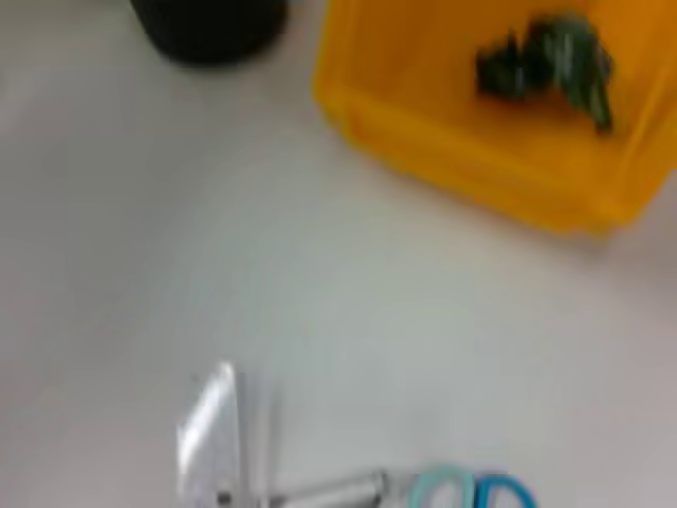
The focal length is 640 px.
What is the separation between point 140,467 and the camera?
287 mm

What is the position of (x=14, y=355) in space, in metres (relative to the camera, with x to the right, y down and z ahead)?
(-0.158, 0.048, 0.309)

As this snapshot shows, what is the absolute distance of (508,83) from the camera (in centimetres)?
32.5

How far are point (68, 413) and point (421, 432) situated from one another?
162 millimetres

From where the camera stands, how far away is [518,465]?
0.281 meters

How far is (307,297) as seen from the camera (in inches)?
12.33

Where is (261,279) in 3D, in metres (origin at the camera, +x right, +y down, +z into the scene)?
(-0.042, 0.012, 0.318)

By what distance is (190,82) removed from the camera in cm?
36.5

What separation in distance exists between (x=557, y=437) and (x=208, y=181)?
21.2 cm

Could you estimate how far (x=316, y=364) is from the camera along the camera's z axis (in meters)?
0.301

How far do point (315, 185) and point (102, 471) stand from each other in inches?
6.65

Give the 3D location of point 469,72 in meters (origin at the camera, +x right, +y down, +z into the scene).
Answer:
(0.068, -0.100, 0.352)

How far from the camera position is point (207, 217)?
0.333 metres

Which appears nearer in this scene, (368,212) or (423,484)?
(423,484)

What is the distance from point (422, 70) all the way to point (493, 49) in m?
0.040

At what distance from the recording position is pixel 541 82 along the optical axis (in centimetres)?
32.4

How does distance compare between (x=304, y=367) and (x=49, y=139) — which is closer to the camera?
(x=304, y=367)

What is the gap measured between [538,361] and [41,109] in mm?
298

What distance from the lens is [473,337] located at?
0.992 feet

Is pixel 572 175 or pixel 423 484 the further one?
pixel 572 175

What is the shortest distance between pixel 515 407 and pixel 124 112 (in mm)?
259
